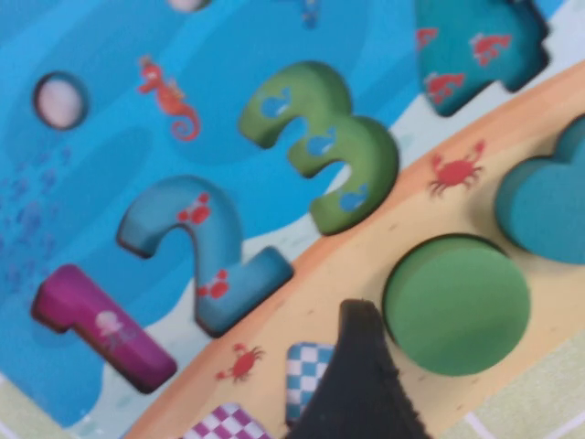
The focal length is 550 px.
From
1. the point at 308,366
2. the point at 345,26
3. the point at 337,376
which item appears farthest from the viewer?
the point at 308,366

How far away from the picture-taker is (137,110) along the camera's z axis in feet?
0.41

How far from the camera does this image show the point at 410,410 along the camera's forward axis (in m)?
0.07

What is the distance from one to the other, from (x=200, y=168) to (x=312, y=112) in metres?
0.03

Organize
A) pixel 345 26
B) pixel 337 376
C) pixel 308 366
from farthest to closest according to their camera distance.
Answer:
1. pixel 308 366
2. pixel 345 26
3. pixel 337 376

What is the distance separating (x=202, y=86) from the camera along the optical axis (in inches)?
4.85

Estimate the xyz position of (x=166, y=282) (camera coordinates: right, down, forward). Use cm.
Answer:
(-3.0, 1.3, 13.3)

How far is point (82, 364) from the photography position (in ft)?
0.45

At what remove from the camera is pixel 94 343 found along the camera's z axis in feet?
0.45

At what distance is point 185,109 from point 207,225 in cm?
2.7

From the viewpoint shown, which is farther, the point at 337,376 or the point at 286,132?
the point at 286,132

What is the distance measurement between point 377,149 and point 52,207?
7.6 cm

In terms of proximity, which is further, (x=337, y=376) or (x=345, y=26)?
(x=345, y=26)

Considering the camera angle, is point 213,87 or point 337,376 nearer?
point 337,376

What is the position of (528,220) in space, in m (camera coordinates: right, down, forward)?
(0.053, -0.001, 0.126)

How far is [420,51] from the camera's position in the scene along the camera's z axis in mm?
123

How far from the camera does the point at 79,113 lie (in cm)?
12.5

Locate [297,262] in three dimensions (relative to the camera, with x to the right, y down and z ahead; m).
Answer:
(0.001, 0.009, 0.133)

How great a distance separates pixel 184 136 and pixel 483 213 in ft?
0.23

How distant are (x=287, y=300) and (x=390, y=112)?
0.05 metres

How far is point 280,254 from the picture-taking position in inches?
5.20

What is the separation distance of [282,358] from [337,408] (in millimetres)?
69

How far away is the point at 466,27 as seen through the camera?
0.405 feet
